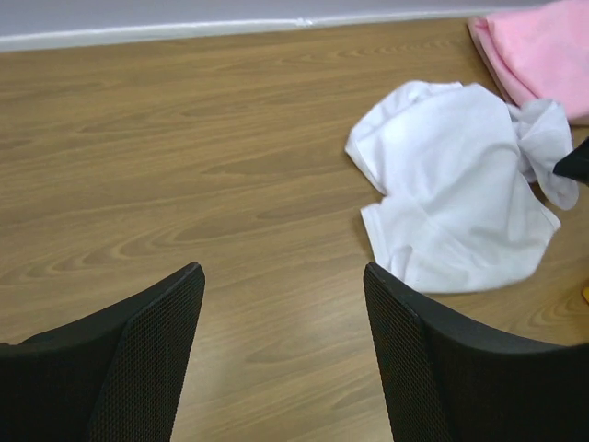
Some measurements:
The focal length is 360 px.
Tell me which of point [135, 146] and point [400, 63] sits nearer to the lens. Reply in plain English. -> Looking at point [135, 146] and point [400, 63], the camera sits closer to point [135, 146].
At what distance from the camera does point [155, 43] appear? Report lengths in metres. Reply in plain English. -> The distance from the camera to point [155, 43] comes out to 0.510 meters.
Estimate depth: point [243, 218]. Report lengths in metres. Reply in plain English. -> The camera sees point [243, 218] at a depth of 0.417 meters.
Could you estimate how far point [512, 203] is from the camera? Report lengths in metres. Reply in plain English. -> Point [512, 203] has a depth from the camera of 0.448 meters.
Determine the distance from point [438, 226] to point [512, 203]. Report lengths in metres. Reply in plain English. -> A straight line from point [438, 226] to point [512, 203] would be 0.099 meters long.
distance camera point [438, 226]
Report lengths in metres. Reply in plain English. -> The distance from the camera to point [438, 226] is 0.444 meters.
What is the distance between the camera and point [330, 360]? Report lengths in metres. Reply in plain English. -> Point [330, 360] lies at roughly 0.366 meters from the camera.
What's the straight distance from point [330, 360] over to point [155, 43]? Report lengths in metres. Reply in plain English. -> Point [155, 43] lies at a distance from point [330, 360] of about 0.483 meters.
